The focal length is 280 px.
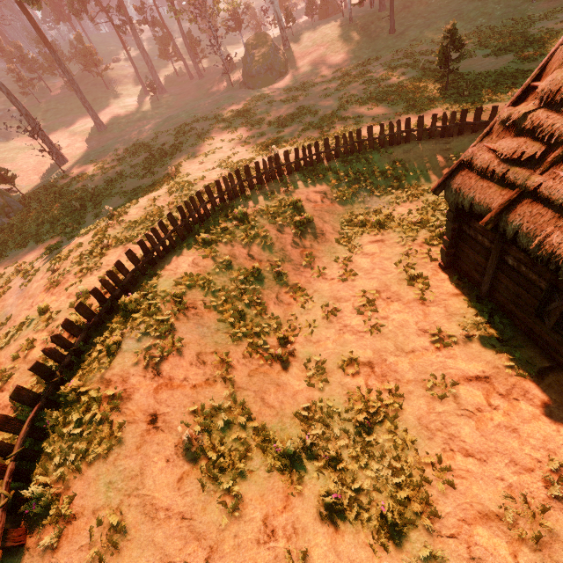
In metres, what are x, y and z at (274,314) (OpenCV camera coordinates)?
(-0.25, 1.27, 10.86)

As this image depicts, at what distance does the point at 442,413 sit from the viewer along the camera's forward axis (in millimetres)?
7293

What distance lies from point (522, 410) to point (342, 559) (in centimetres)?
537

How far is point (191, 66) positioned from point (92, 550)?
76.6 m

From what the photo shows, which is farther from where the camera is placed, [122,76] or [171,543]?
[122,76]

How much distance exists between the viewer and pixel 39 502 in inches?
227

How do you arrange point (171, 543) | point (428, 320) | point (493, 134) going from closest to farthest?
point (171, 543), point (493, 134), point (428, 320)

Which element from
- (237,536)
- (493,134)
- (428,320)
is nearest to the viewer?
(237,536)

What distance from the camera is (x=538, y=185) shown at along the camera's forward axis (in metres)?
6.33

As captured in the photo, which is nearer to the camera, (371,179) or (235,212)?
(235,212)

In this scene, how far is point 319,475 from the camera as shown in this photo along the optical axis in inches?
276

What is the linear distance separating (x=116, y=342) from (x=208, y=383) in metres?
2.93

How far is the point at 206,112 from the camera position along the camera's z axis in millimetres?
33656

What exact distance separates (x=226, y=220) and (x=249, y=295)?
14.1 ft

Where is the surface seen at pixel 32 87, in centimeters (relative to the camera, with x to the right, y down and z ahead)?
(-4665, -3641, 5284)

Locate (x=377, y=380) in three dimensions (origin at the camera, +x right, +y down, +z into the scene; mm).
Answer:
(2847, 2925, 8320)

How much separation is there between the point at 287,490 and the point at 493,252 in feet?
27.2

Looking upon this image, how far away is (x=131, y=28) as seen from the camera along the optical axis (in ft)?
143

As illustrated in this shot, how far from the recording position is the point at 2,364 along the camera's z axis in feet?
28.6

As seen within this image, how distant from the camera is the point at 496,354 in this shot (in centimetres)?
790

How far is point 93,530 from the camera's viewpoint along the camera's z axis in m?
5.30

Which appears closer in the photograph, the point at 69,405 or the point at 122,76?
the point at 69,405

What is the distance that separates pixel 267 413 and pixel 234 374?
1486 mm
